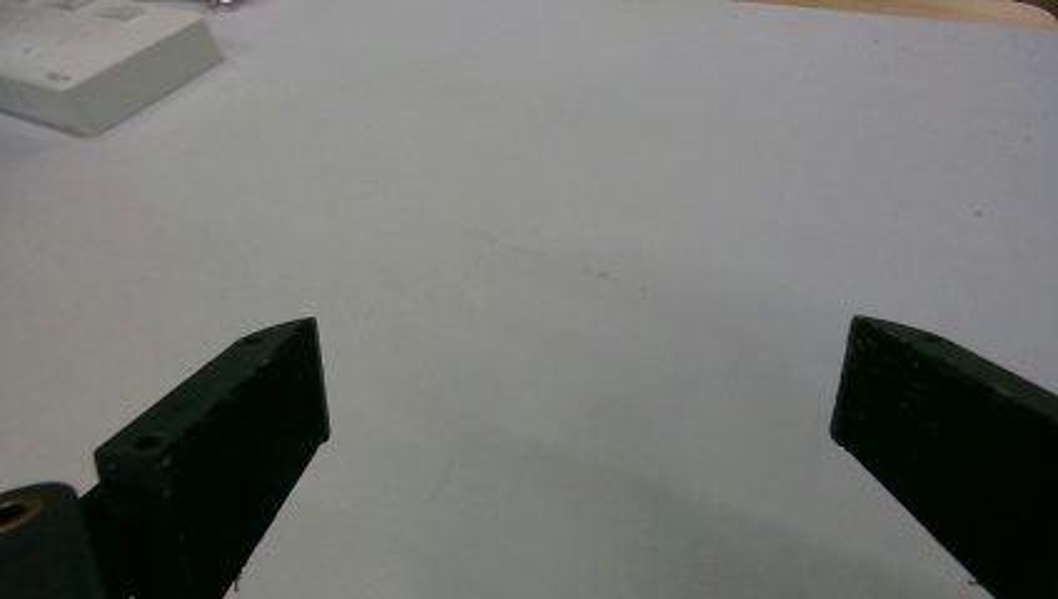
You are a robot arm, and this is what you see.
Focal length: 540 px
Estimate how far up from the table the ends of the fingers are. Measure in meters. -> 0.044 m.
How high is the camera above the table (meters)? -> 0.134 m.
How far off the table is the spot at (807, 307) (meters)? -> 0.000 m.
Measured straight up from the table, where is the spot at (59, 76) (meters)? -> 0.025 m.
